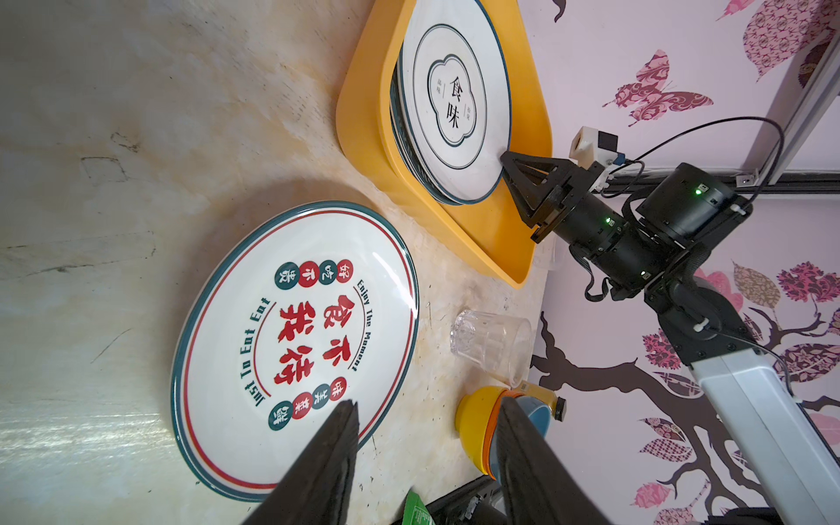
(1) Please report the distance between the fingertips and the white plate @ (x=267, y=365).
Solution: 149 millimetres
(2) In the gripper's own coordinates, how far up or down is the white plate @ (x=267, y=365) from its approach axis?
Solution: 66 millimetres down
